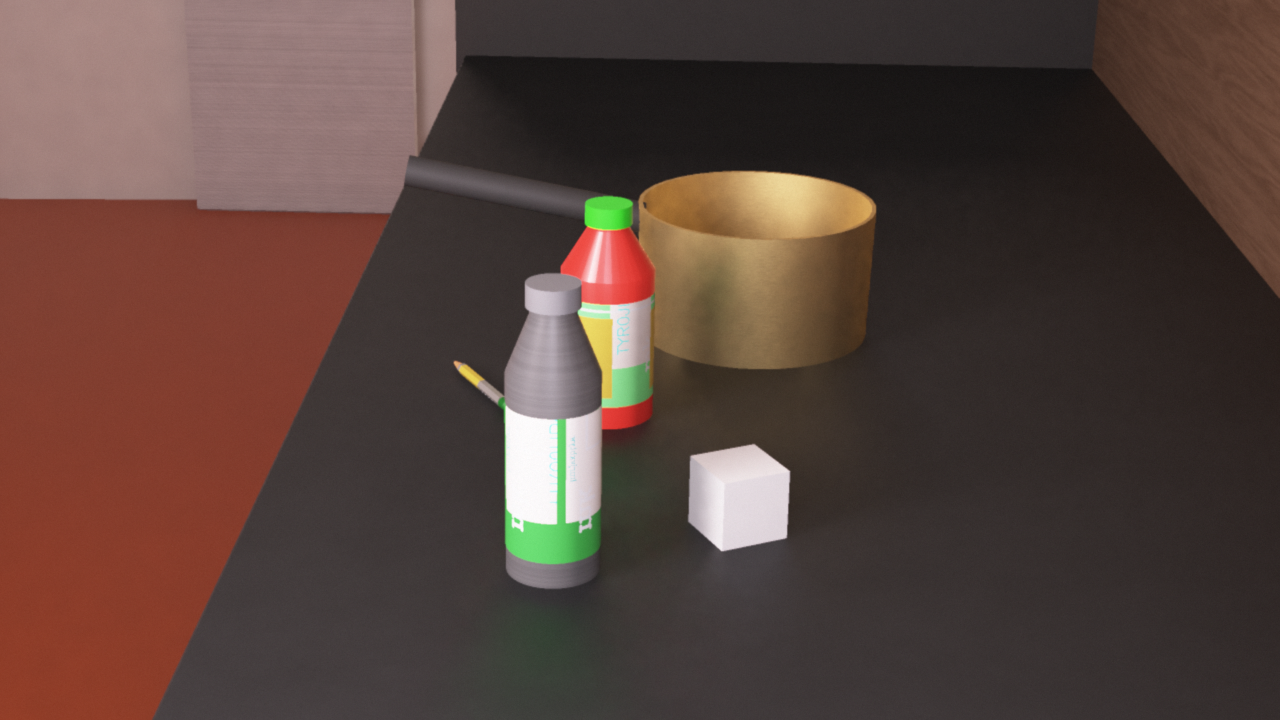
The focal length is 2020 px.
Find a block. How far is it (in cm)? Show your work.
Location: (738, 497)
Edges: (739, 447), (739, 547)
Span in pixels = 547 - 447 = 100 px
True span ≈ 5.9 cm
Depth = focal length · true span / span in pixels = 2020 · 5.9 / 100 = 119.2 cm
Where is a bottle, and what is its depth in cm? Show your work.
Location: (553, 441)
Edges: (553, 273), (553, 588)
Span in pixels = 588 - 273 = 315 px
True span ≈ 17.2 cm
Depth = focal length · true span / span in pixels = 2020 · 17.2 / 315 = 110.3 cm
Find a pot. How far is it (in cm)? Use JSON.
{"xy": [725, 276], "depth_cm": 138.4}
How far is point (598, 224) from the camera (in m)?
1.27
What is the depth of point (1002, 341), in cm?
146.6
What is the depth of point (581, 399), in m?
1.06
